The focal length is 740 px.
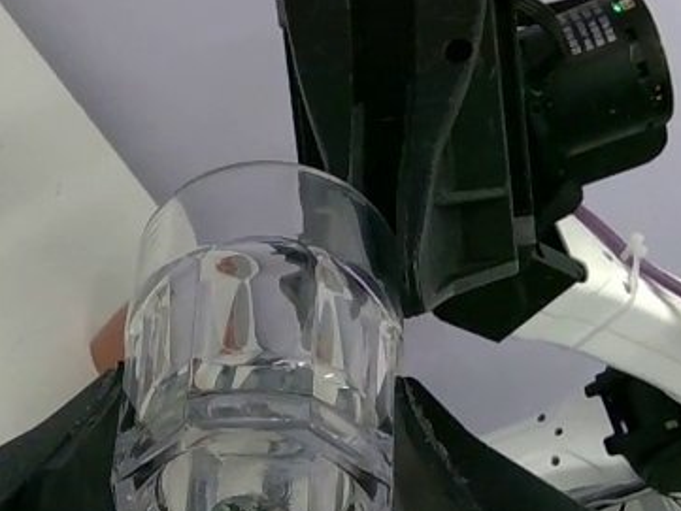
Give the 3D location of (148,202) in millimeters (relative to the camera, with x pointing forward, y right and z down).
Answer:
(805, -212, -58)

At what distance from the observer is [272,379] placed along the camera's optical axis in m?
0.118

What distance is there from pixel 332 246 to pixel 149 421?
0.050m

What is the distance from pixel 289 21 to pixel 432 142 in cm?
6.2

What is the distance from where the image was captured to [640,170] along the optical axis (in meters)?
0.752

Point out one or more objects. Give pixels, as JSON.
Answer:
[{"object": "clear glass", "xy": [259, 315]}]

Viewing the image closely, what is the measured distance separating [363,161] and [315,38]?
38 millimetres

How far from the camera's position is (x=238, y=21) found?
77.4 centimetres

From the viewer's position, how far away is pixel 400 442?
0.421 feet

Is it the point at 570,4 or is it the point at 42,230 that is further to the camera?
the point at 42,230

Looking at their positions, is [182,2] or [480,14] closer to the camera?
[480,14]

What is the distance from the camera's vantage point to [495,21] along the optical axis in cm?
22.3

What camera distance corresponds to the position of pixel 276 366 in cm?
12.0

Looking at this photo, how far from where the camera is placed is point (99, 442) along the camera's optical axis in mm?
111

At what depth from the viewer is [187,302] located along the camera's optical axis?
12.9 cm

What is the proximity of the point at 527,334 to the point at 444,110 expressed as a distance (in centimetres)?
23.2

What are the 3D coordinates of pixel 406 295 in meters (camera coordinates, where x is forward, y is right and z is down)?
(0.161, 0.014, 0.009)

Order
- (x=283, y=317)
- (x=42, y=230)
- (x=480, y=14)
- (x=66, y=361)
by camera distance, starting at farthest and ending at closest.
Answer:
1. (x=42, y=230)
2. (x=66, y=361)
3. (x=480, y=14)
4. (x=283, y=317)
